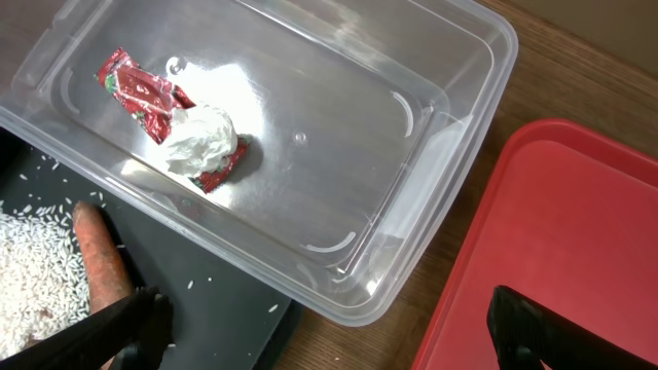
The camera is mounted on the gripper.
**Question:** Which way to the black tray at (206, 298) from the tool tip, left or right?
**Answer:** left

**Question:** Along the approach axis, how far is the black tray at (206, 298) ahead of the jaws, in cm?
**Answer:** 12 centimetres

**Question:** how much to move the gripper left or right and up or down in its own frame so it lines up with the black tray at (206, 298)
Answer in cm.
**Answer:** left 9 centimetres, then down 12 centimetres

